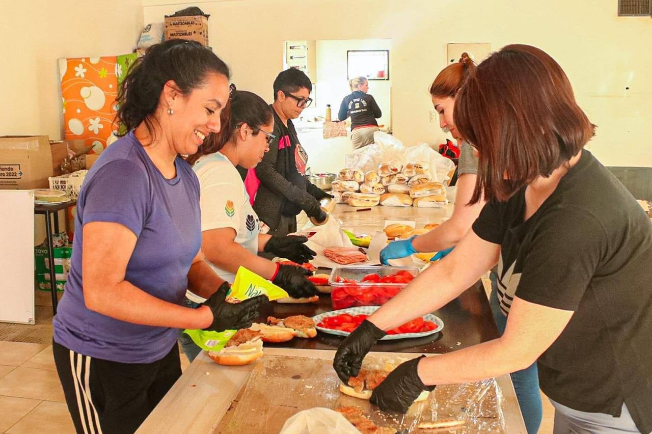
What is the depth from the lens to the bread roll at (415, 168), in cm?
448.0
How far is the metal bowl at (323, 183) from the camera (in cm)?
530.1
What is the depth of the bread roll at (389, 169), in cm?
454.7
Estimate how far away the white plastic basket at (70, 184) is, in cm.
448.4
